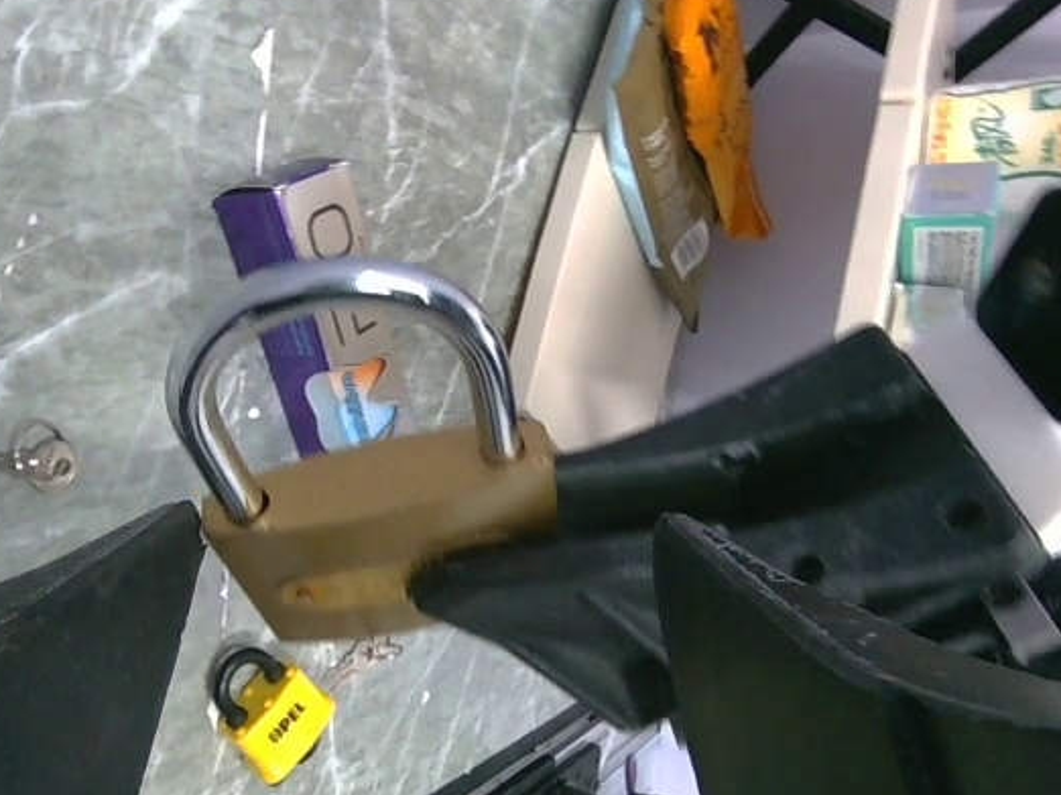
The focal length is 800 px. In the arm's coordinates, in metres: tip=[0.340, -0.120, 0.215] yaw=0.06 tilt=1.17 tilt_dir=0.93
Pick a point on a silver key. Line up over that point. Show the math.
Silver key: at (41, 456)
Going straight down, the gripper lands at: (423, 524)
Offset right in the picture ≈ 0.035 m, ignoring height (the point only appears left of the landing spot because of the viewpoint)
Offset up in the picture ≈ -0.007 m, ignoring height (the point only appears above the landing spot because of the viewpoint)
Picture right, in the arm's axes = (cos(yaw), sin(yaw)) = (cos(0.06), sin(0.06)) = (0.998, 0.060)
Picture up, in the arm's axes = (-sin(yaw), cos(yaw)) = (-0.060, 0.998)
Move = offset right · picture right + offset up · picture up = 0.035 · (0.998, 0.060) + (-0.007) · (-0.060, 0.998) = (0.035, -0.005) m
New position = tip + move = (0.340, -0.120) + (0.035, -0.005) = (0.375, -0.125) m
Distance to move = √(0.035² + (-0.005)²) = 0.035 m
Lined up before the move (within 0.02 m)? 0.035 ≥ 0.02, so no
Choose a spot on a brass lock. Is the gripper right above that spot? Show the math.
Brass lock: at (322, 541)
Going straight down, the gripper lands at: (423, 524)
Offset right in the picture ≈ -0.013 m
Offset up in the picture ≈ -0.003 m
Picture right, in the arm's axes = (cos(yaw), sin(yaw)) = (cos(0.06), sin(0.06)) = (0.998, 0.060)
Picture up, in the arm's axes = (-sin(yaw), cos(yaw)) = (-0.060, 0.998)
Move = offset right · picture right + offset up · picture up = -0.013 · (0.998, 0.060) + (-0.003) · (-0.060, 0.998) = (-0.013, -0.004) m
New position = tip + move = (0.340, -0.120) + (-0.013, -0.004) = (0.327, -0.124) m
Distance to move = √((-0.013)² + (-0.004)²) = 0.014 m
Lined up (within 0.02 m)? 0.014 < 0.02, so yes
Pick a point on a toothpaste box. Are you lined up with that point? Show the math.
Toothpaste box: at (330, 358)
Going straight down, the gripper lands at: (423, 524)
Offset right in the picture ≈ 0.147 m, ignoring height (the point only appears left of the landing spot because of the viewpoint)
Offset up in the picture ≈ 0.028 m
Picture right, in the arm's axes = (cos(yaw), sin(yaw)) = (cos(0.06), sin(0.06)) = (0.998, 0.060)
Picture up, in the arm's axes = (-sin(yaw), cos(yaw)) = (-0.060, 0.998)
Move = offset right · picture right + offset up · picture up = 0.147 · (0.998, 0.060) + 0.028 · (-0.060, 0.998) = (0.145, 0.037) m
New position = tip + move = (0.340, -0.120) + (0.145, 0.037) = (0.485, -0.083) m
Distance to move = √(0.145² + 0.037²) = 0.150 m
Lined up (within 0.02 m)? 0.150 ≥ 0.02, so no
